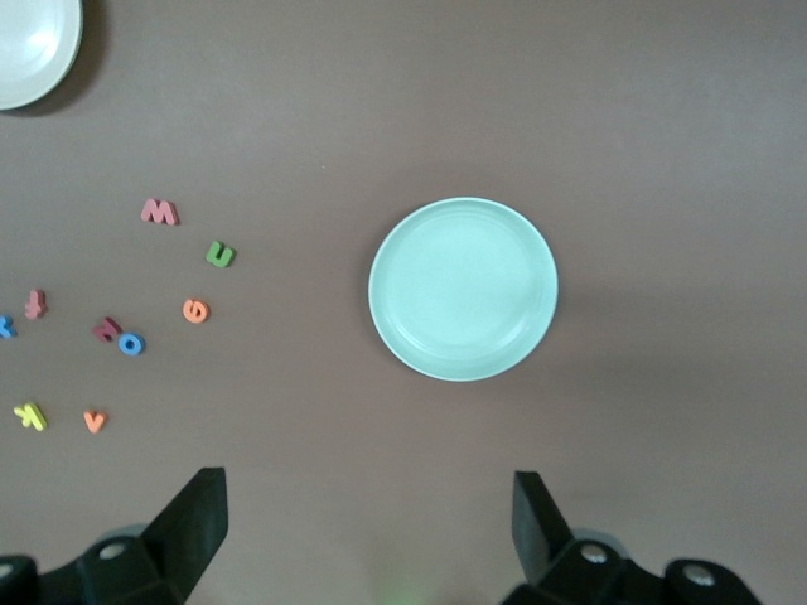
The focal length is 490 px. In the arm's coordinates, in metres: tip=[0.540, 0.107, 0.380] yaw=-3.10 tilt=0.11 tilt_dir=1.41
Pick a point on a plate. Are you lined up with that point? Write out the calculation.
Plate: at (463, 276)
Where the gripper would land: (400, 282)
Error right in the image ≈ 0.068 m
Error up in the image ≈ 0.005 m
Image right, in the arm's axes = (cos(yaw), sin(yaw)) = (cos(-3.10), sin(-3.10)) = (-0.999, -0.042)
Image up, in the arm's axes = (-sin(yaw), cos(yaw)) = (0.042, -0.999)
Move = error right × image right + error up × image up = 0.068 × (-0.999, -0.042) + 0.005 × (0.042, -0.999) = (-0.068, -0.008) m
Goal = tip + move = (0.540, 0.107) + (-0.068, -0.008) = (0.472, 0.099) m
Distance to move = √((-0.068)² + (-0.008)²) = 0.068 m
Lined up (within 0.02 m)? 0.068 ≥ 0.02, so no
